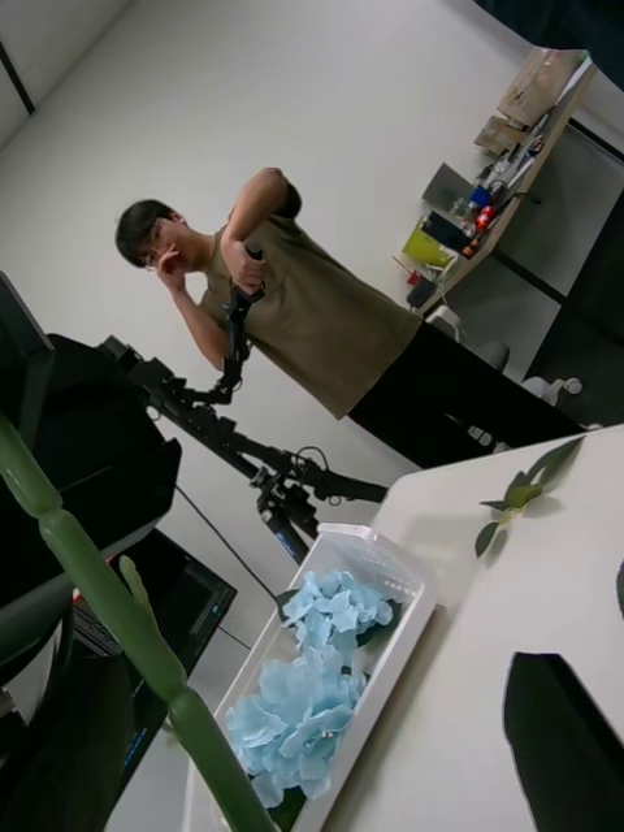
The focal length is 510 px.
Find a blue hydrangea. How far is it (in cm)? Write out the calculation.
Pixel: (295, 723)
Endpoints: (235, 704), (338, 741)
Apparent span = sqrt((338 - 235)^2 + (741 - 704)^2) = 109 px
Real span: about 11.1 cm
Distance = focal length * real span / apparent span = 510 * 11.1 / 109 = 51.9 cm
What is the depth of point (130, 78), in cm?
242.7
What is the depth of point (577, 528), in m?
0.44
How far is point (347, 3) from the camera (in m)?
2.56
